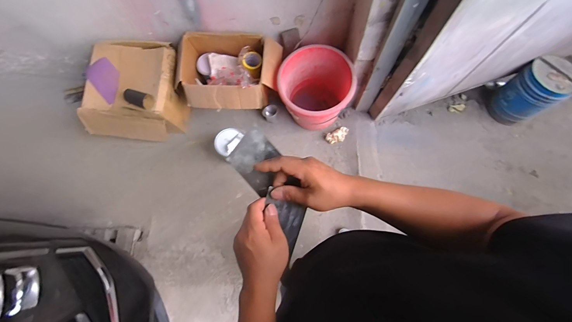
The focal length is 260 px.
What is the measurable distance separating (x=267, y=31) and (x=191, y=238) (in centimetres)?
116.1

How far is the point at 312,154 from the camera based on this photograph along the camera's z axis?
149.4 centimetres

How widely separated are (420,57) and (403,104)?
45.4 centimetres

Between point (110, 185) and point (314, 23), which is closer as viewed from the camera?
point (314, 23)

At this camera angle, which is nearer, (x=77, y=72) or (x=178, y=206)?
(x=178, y=206)

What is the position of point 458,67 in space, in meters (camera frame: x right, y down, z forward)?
(0.843, -0.458, 1.251)

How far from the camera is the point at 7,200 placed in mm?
1392

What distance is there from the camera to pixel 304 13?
4.024ft

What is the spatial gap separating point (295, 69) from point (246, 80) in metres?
0.268

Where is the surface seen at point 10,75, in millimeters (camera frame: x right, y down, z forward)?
(-1860, -577, 1727)

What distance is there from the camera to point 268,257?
1.132 feet

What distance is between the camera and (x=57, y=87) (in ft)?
5.839

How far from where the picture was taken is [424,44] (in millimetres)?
967

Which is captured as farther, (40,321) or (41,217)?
(41,217)

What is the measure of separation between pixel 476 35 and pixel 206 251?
156.8 centimetres

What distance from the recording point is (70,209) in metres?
1.400

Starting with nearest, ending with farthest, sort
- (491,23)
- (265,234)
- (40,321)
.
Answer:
(265,234), (40,321), (491,23)

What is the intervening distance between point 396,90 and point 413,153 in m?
0.586

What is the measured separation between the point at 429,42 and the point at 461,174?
1.049 m

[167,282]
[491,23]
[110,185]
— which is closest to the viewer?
[491,23]

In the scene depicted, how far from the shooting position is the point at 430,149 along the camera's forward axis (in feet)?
5.540

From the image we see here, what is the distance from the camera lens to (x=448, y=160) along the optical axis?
5.499 ft

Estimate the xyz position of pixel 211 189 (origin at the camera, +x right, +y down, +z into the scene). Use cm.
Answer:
(-42.8, 16.3, 146.6)
